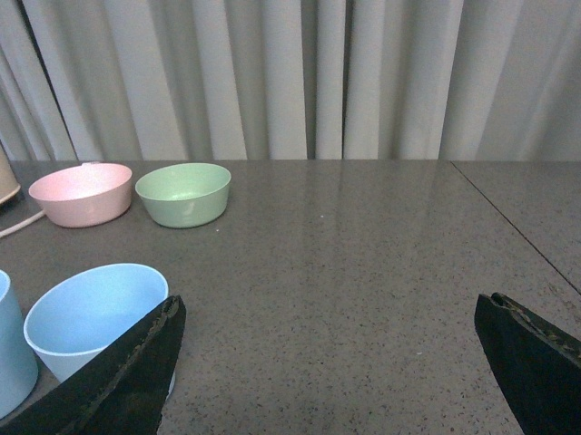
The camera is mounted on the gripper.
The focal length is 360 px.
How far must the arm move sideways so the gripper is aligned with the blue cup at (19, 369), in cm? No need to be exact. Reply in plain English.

Laterally, the blue cup at (19, 369) lies away from the gripper tips by 19 cm left.

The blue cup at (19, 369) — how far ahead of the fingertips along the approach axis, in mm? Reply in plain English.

The gripper's remaining advance to be level with the blue cup at (19, 369) is 79 mm.

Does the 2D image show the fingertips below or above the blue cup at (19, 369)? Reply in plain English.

The fingertips appear above the blue cup at (19, 369) in the 2D image.

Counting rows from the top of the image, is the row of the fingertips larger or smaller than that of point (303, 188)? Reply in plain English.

The row number is larger for the fingertips.

